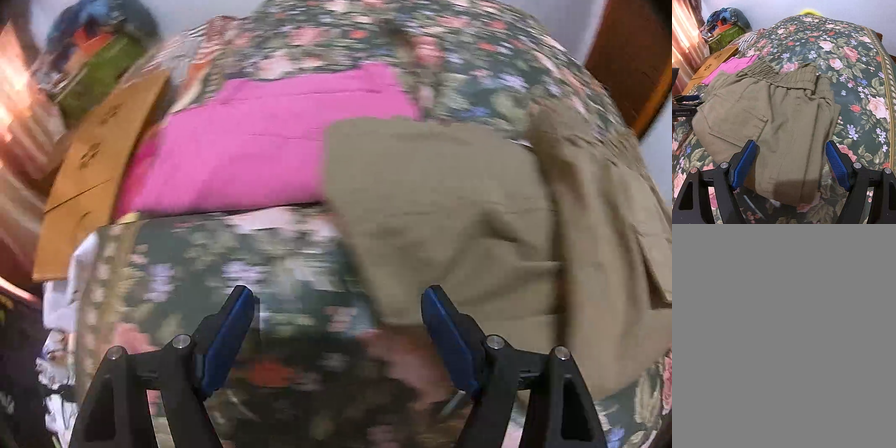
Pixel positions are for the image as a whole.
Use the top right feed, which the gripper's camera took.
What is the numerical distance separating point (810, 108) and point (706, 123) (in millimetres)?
155

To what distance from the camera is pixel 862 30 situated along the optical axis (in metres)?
0.305

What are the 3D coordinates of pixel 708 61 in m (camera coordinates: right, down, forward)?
(-0.652, -0.434, 0.757)

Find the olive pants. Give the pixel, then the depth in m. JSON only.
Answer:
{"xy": [771, 120], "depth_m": 0.142}

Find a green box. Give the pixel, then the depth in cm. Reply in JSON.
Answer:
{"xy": [725, 37], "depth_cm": 114.1}

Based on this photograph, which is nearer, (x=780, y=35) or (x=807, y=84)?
(x=807, y=84)

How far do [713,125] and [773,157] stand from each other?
9.8cm

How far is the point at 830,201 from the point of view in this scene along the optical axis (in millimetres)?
92

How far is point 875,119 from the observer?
16.1 centimetres

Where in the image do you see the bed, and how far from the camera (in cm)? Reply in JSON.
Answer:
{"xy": [868, 79], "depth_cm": 20.6}

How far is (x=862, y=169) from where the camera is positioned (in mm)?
60

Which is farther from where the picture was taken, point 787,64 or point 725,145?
point 787,64

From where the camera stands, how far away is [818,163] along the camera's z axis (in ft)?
0.364

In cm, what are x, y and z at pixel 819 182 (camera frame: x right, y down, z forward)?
(3.8, 7.9, 10.5)

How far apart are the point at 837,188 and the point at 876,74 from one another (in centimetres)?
26.6

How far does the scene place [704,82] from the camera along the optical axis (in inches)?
15.41

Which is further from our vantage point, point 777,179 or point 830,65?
point 830,65

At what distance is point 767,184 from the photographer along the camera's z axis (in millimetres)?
98

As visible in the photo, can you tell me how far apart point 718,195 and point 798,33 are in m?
0.549

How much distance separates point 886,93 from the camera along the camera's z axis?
0.178 m
